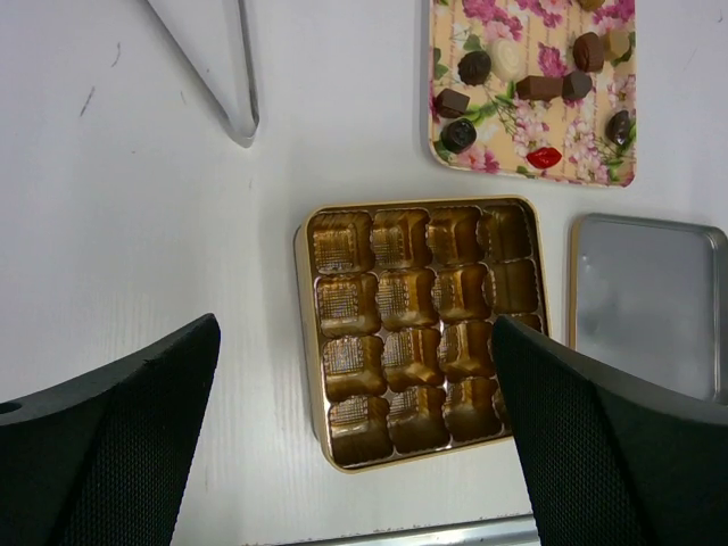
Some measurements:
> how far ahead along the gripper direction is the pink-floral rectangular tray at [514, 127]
roughly 10.9 inches
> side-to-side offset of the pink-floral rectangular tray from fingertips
right 5.5 inches
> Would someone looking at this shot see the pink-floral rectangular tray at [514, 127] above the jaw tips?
yes
